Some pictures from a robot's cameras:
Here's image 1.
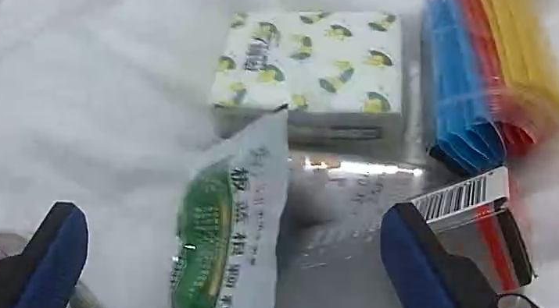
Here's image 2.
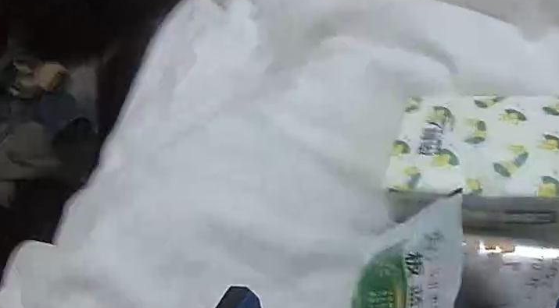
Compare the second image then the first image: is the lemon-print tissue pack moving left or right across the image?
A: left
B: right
A
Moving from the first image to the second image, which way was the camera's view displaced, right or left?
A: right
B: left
B
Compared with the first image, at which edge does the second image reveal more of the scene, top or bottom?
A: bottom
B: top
B
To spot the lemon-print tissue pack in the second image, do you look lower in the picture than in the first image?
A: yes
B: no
A
